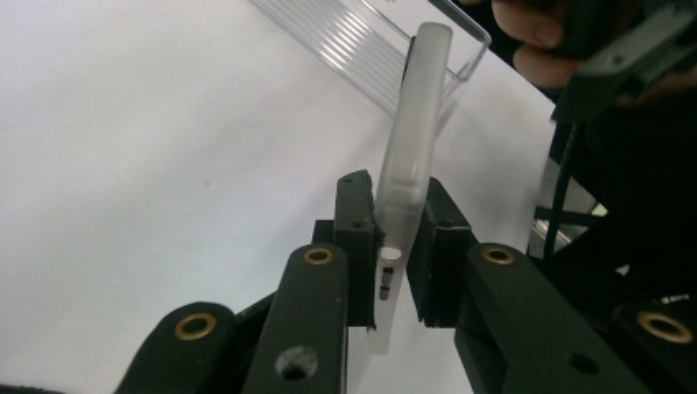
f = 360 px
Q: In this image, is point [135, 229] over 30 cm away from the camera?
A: No.
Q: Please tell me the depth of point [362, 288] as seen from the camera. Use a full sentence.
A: The distance between the camera and point [362, 288] comes out to 8.0 cm.
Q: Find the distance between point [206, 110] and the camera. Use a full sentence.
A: In this image, the depth of point [206, 110] is roughly 25.9 cm.
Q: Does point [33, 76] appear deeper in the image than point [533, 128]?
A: No.
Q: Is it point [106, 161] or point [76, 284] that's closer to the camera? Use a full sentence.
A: Point [106, 161] and point [76, 284] differ in depth, and the closer of them is point [76, 284].
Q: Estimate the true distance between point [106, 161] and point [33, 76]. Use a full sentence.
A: A string stretched from point [106, 161] to point [33, 76] would measure 7.2 cm.
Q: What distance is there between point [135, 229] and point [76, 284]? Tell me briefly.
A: The straight-line distance between point [135, 229] and point [76, 284] is 3.9 cm.
